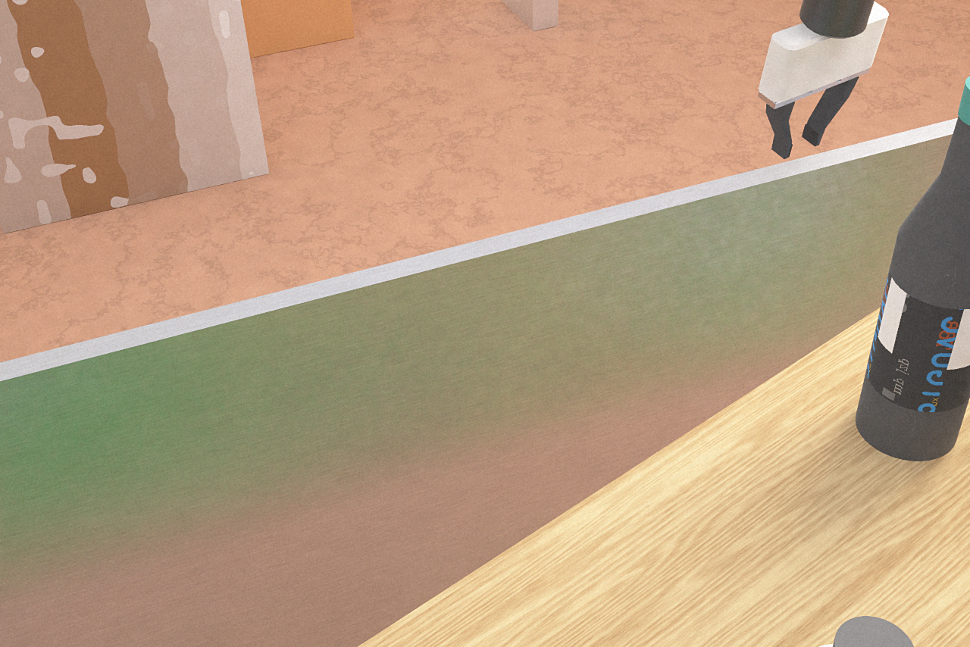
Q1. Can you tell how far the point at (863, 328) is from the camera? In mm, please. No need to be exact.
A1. 798

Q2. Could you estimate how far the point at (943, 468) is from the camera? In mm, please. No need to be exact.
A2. 696

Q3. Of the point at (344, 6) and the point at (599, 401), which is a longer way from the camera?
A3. point at (344, 6)

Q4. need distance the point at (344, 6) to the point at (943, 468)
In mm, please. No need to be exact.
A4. 2927

